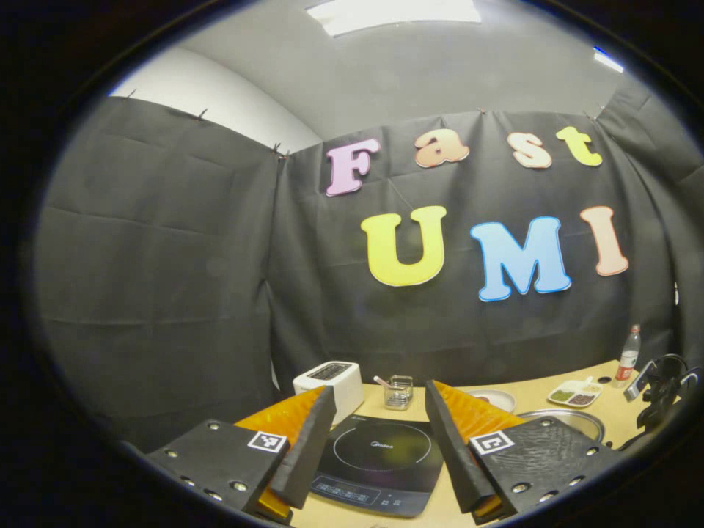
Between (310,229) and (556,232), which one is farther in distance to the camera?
(310,229)

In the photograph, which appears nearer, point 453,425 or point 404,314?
point 453,425

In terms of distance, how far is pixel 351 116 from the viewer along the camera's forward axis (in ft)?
7.18

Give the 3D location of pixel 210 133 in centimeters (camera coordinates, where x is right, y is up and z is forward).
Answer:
(-83.8, 83.1, 95.7)

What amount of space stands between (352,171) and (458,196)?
553 millimetres

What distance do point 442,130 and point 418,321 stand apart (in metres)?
1.05

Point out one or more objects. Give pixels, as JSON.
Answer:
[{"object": "cooktop", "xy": [378, 458]}]

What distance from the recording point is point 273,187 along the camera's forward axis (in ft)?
4.33

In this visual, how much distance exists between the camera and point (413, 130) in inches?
40.08

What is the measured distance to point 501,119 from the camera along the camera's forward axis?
0.81 metres

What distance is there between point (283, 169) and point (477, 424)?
155.1cm

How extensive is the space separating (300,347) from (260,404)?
389 mm

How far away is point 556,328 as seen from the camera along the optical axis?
60.2cm

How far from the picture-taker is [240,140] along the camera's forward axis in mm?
1155

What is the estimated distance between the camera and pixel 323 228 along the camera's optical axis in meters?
1.10

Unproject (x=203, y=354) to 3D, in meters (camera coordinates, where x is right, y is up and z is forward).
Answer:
(-0.625, -0.407, 0.755)

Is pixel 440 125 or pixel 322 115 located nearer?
pixel 440 125

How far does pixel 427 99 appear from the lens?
178.5cm
